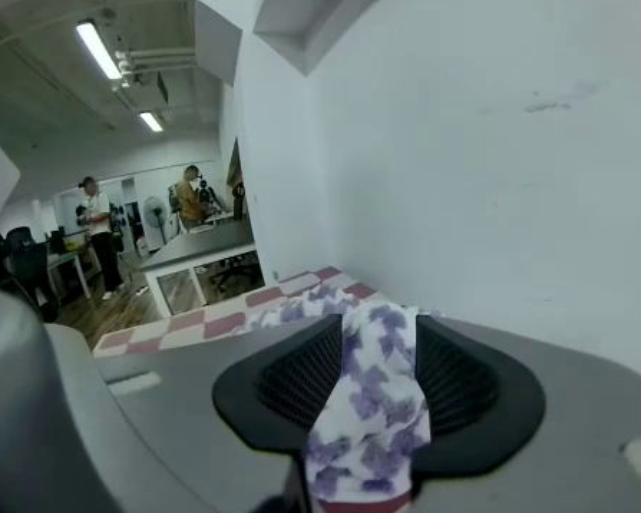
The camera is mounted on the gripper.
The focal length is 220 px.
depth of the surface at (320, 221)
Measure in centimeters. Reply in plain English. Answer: I'd estimate 66.6 centimeters.
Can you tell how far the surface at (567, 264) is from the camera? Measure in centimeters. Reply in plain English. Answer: Roughly 14.0 centimeters from the viewpoint.
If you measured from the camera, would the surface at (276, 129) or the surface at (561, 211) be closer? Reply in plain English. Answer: Looks like the surface at (561, 211).
